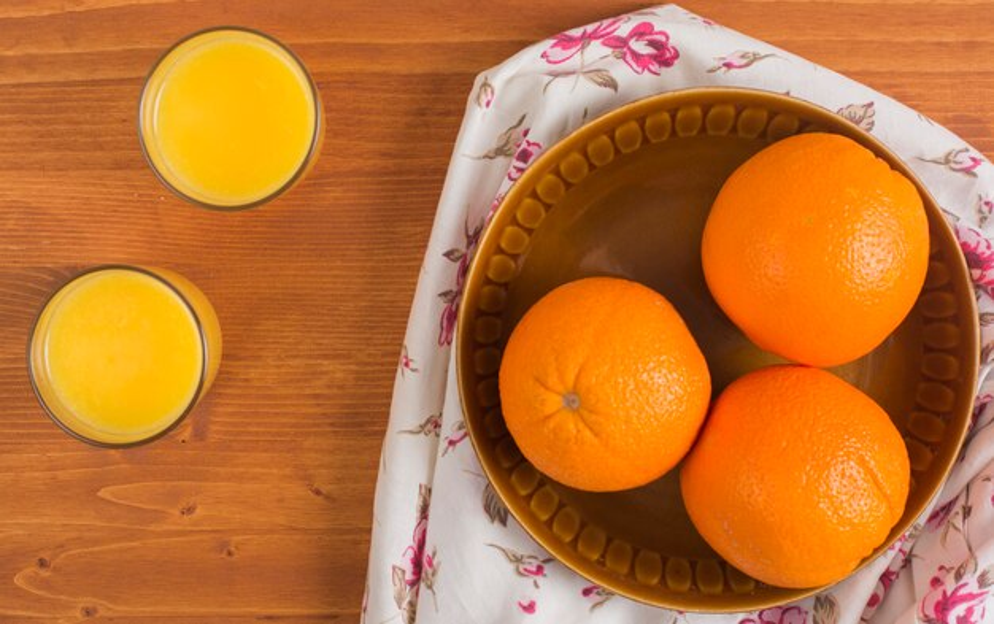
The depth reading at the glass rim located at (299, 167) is 57.7 cm.
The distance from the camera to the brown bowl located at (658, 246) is 55.1 cm.
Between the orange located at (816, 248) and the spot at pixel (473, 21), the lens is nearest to the orange located at (816, 248).
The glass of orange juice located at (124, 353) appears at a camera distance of 60.1 cm.
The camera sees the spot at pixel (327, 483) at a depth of 59.6 cm.
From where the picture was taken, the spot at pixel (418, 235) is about 59.0 cm away.
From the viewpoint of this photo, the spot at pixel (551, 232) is 55.7 cm away.
